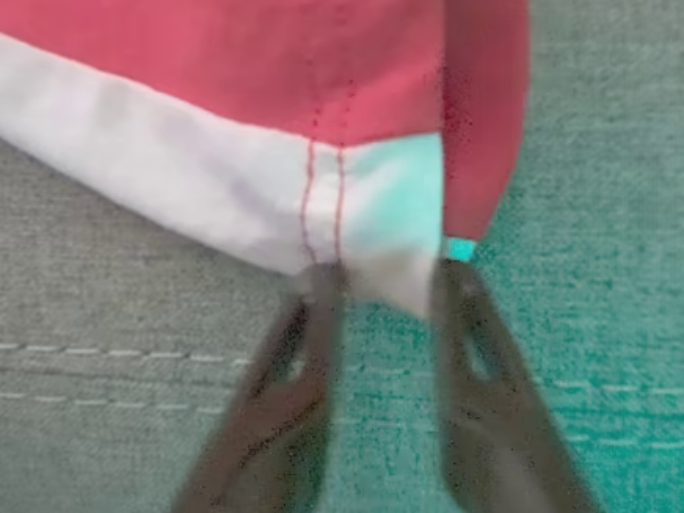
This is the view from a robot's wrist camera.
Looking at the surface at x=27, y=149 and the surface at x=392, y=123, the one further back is the surface at x=27, y=149.
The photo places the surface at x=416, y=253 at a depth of 10.2 centimetres.
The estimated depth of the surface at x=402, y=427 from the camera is 11.8 centimetres.
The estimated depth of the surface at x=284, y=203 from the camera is 10.6 centimetres.
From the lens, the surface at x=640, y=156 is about 11.6 centimetres away.
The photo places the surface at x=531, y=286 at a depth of 12.0 centimetres.
